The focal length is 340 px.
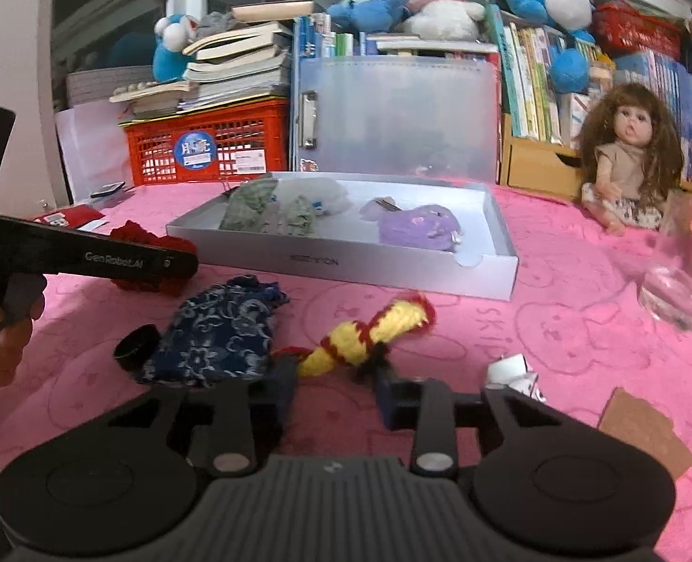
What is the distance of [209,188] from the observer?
57.5 cm

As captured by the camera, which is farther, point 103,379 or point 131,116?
point 131,116

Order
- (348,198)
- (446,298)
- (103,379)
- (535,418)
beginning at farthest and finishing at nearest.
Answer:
1. (348,198)
2. (446,298)
3. (103,379)
4. (535,418)

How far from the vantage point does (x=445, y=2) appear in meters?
0.473

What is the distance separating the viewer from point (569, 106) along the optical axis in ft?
1.474

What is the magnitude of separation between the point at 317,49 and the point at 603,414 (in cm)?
60.7

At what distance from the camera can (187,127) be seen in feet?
1.915

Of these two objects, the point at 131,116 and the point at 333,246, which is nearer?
the point at 333,246

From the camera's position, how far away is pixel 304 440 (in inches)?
5.72

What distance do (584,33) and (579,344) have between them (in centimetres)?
65.6

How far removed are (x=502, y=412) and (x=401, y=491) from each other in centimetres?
3.7

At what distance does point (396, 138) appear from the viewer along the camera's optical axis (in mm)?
528

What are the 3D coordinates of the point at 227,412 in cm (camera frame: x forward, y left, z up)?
(7.3, 2.7, -3.0)

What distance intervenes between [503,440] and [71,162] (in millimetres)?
760

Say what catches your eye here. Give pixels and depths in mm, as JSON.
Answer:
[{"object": "pink cloth", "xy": [572, 336], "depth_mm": 198}]

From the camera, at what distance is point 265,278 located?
273mm

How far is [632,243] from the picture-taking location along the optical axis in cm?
34.0

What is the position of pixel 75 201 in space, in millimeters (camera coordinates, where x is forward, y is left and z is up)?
(522, 533, 158)
